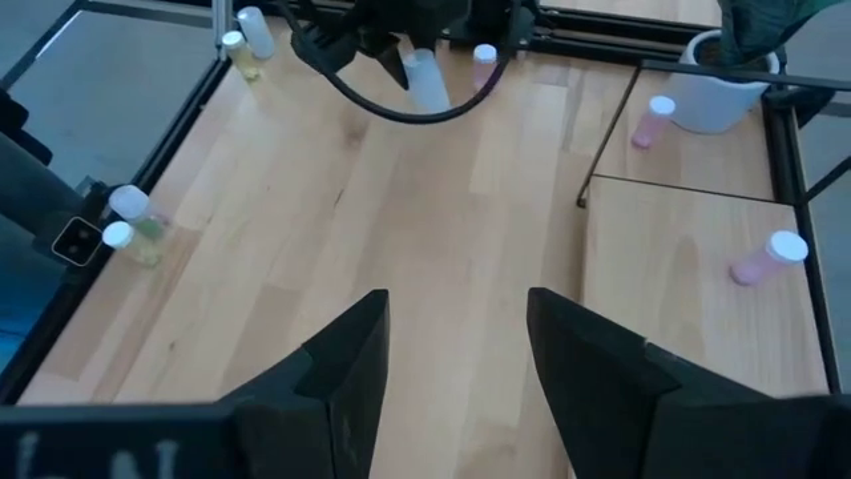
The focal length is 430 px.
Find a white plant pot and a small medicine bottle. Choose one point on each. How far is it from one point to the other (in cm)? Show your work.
White plant pot: at (713, 100), depth ≈ 48.4 cm
Small medicine bottle: at (130, 244), depth ≈ 43.9 cm
Offset across the image ≈ 65.4 cm
Depth offset = 48.4 − 43.9 = 4.5 cm
Total distance = √(offset across the image² + depth offset²) = √(65.4² + 4.5²) = 65.6 cm
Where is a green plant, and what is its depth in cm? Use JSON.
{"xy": [761, 21], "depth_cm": 40.8}
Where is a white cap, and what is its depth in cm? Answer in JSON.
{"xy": [787, 248], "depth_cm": 33.6}
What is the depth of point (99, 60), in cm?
177.8
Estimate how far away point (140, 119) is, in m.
1.609
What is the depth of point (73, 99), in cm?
168.0
